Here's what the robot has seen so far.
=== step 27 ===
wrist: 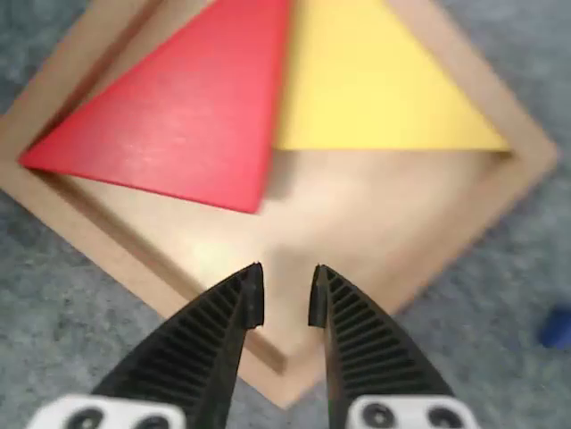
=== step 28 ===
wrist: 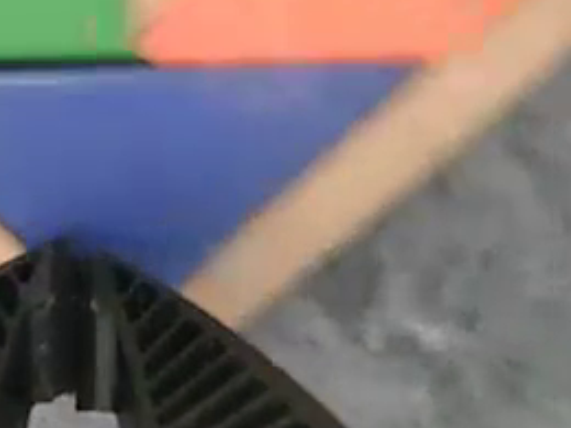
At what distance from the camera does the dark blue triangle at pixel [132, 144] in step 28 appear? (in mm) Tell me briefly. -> Somewhere near 120 millimetres.
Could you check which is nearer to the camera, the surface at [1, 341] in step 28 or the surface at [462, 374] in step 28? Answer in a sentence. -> The surface at [1, 341] in step 28 is closer.
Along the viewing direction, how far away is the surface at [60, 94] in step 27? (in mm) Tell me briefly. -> Looks like 108 millimetres.
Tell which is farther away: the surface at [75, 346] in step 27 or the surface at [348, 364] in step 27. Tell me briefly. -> Farther: the surface at [75, 346] in step 27
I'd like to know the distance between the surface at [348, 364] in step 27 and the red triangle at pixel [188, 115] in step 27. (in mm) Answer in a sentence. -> I'd say 73 millimetres.
